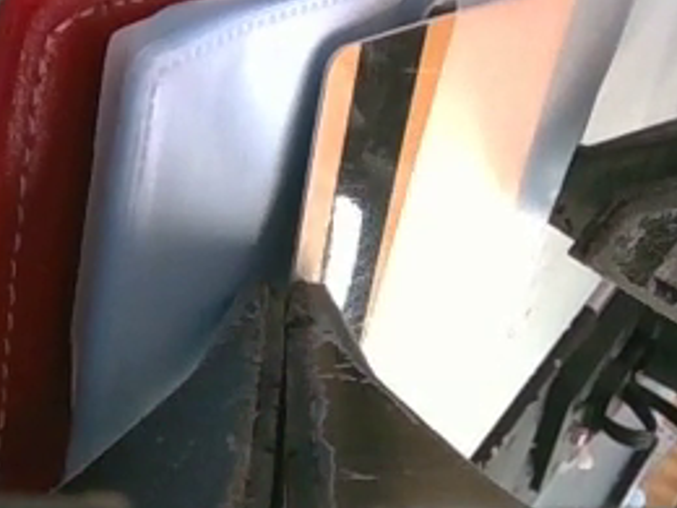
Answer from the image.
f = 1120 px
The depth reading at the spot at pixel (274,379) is 11.1 cm.
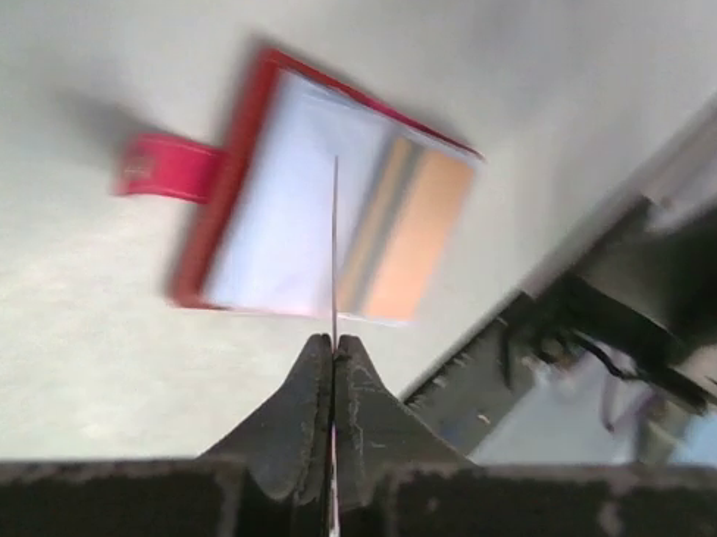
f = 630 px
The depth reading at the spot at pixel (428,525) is 3.2 cm.
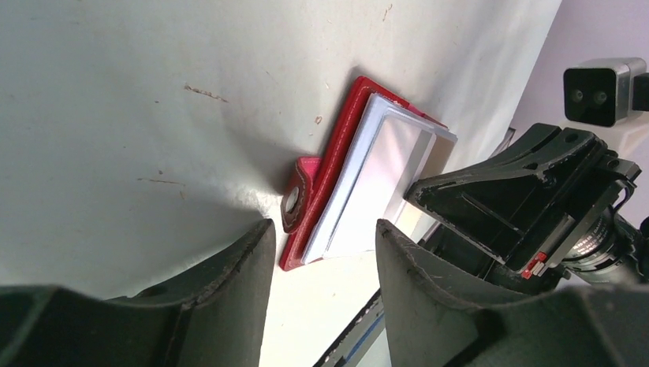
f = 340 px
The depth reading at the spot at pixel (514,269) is 21.8 cm.
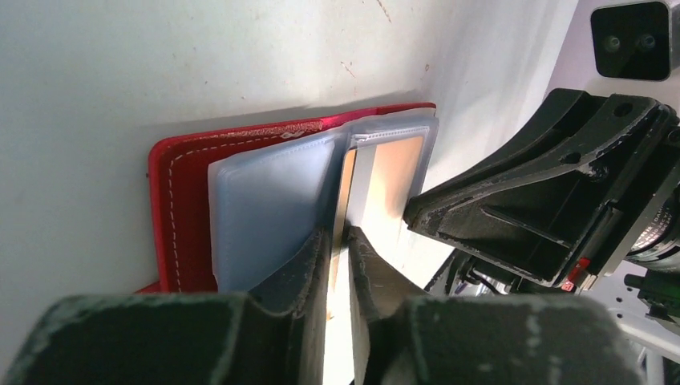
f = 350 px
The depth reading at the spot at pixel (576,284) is 17.8 cm.
